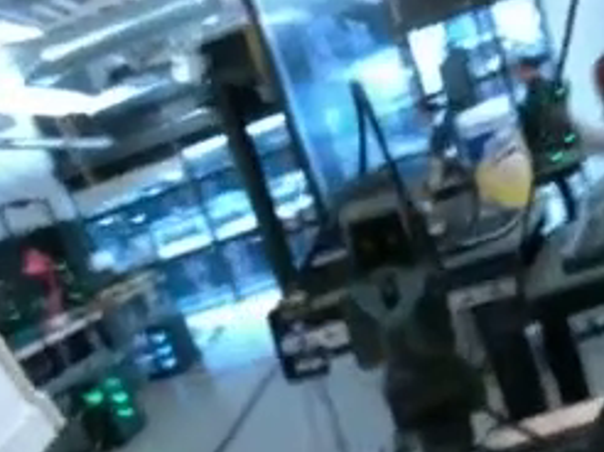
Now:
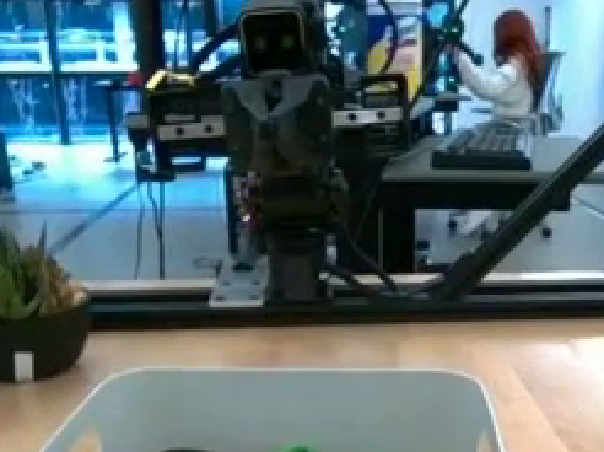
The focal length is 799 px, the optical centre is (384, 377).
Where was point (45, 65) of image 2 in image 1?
[205, 236]
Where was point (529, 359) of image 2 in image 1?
out of view
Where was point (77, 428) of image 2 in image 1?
out of view
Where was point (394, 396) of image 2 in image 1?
out of view
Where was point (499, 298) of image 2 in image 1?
out of view
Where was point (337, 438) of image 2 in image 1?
out of view
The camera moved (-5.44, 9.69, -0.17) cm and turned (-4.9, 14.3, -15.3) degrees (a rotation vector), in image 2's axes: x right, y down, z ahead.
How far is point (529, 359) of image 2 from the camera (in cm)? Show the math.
In image 1: out of view, so can't triangulate
Depth ≈ 66.6 cm
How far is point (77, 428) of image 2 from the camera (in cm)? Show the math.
In image 1: out of view, so can't triangulate
Depth ≈ 37.1 cm
